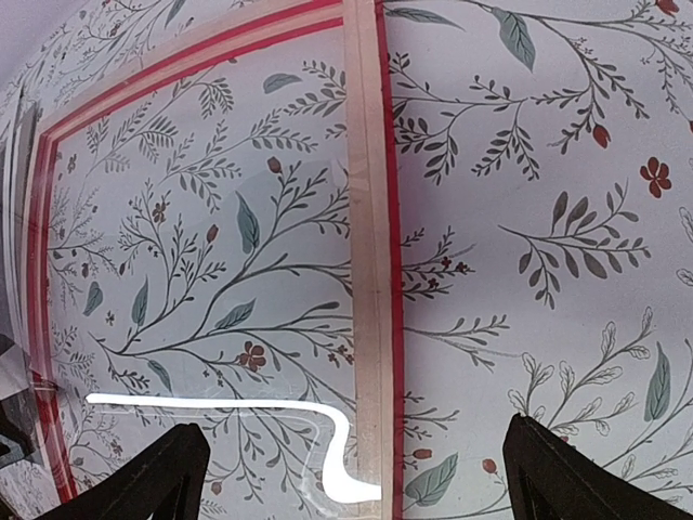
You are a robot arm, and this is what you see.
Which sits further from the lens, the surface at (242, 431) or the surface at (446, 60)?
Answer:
The more distant is the surface at (242, 431).
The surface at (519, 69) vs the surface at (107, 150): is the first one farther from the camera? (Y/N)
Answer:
N
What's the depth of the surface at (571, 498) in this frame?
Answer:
I'd say 6.1 cm.
